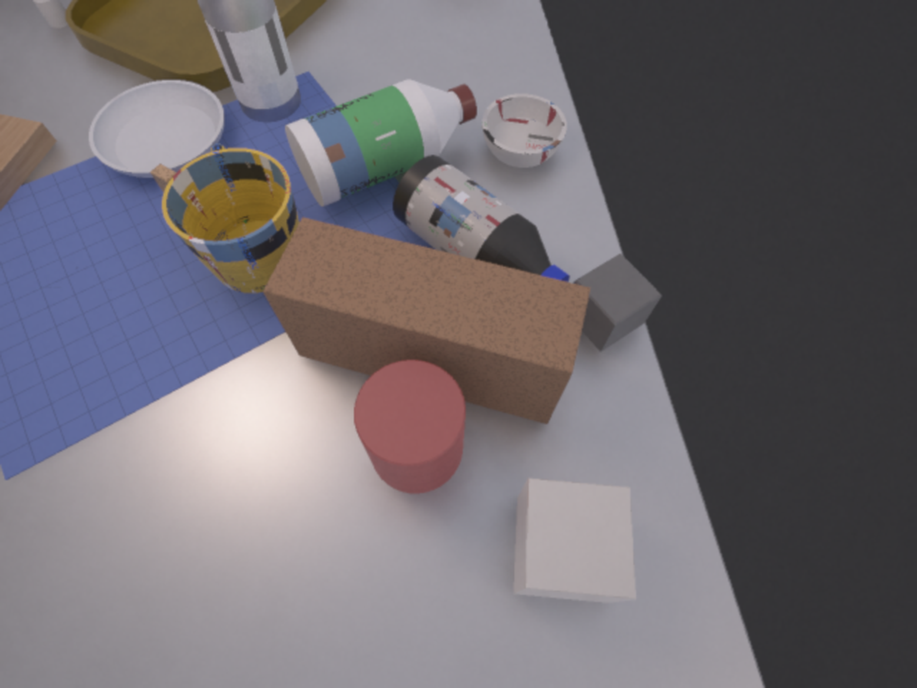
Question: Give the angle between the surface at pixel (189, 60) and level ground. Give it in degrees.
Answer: ~0°

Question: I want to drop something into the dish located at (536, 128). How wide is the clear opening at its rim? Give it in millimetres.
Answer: ~67 mm

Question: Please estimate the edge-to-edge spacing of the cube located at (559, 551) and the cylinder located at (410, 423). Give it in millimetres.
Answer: ~44 mm

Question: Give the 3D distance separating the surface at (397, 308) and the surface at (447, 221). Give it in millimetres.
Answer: ~108 mm

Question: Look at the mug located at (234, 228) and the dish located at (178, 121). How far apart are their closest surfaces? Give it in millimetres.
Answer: ~40 mm

